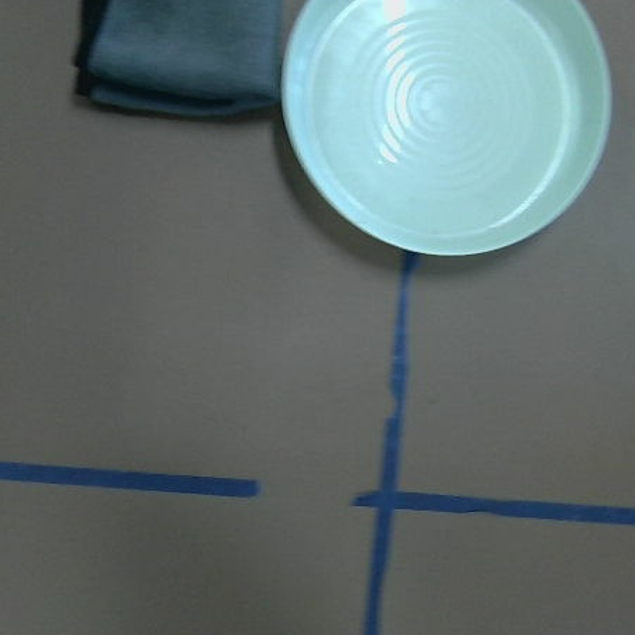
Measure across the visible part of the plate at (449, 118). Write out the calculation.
Actual size ≈ 18.8 cm
Opposite edges: (286, 125), (608, 125)
Size in the image = 608 - 286 = 322 px
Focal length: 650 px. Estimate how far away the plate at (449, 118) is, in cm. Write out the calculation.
Depth = focal length * actual size / size in the image = 650 * 18.8 / 322 = 38.0 cm
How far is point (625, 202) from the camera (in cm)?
39.0
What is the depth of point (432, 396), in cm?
37.4
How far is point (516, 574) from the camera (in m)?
0.373
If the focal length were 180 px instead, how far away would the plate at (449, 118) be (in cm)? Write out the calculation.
Depth = focal length * actual size / size in the image = 180 * 18.8 / 322 = 10.5 cm
